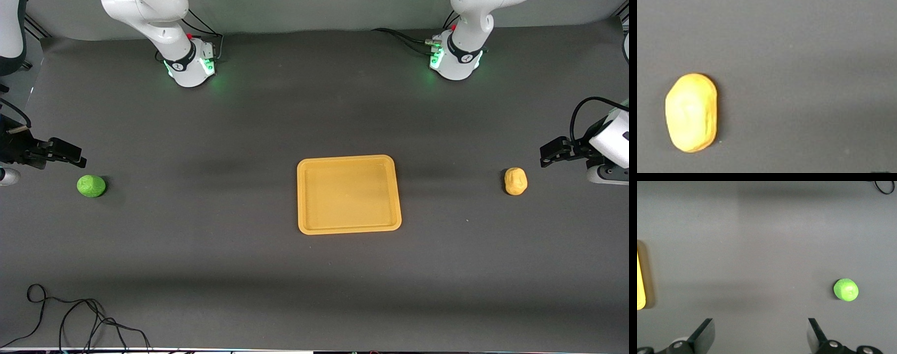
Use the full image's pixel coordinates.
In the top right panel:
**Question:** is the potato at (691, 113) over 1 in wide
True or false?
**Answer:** True.

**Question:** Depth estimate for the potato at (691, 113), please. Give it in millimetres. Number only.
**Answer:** 500

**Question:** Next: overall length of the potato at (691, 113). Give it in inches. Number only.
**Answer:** 3.7

